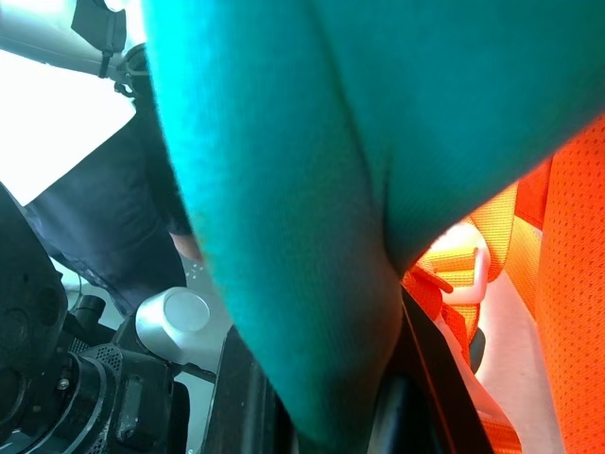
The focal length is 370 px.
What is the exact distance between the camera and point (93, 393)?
0.246 metres

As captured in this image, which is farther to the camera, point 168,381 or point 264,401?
point 168,381

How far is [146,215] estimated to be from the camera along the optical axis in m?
0.643

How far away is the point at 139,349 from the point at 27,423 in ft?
0.432

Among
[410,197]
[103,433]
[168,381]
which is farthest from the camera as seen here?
[168,381]

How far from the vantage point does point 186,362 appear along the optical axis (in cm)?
35.5

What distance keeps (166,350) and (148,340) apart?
1.9 centimetres

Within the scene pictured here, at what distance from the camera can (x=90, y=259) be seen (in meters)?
0.619

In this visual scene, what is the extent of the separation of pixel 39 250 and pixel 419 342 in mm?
207

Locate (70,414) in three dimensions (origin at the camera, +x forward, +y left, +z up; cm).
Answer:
(23.0, 14.2, -11.8)

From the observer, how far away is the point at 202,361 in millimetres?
363

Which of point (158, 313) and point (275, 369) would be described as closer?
point (275, 369)

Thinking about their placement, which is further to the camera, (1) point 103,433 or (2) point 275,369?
(1) point 103,433

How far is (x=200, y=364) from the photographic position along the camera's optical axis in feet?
1.195

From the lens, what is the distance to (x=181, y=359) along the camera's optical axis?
1.150ft

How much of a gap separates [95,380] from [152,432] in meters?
0.057

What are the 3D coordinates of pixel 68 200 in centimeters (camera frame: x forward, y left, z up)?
(55.6, 34.5, 4.0)

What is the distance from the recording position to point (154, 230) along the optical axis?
0.666 meters

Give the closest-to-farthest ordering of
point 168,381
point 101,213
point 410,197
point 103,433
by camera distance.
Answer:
point 410,197 → point 103,433 → point 168,381 → point 101,213

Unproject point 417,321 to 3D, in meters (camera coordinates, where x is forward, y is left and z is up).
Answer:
(0.070, -0.022, -0.018)

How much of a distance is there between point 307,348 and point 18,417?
0.219 meters

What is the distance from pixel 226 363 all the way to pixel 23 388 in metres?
0.188

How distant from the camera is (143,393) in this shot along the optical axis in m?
0.276
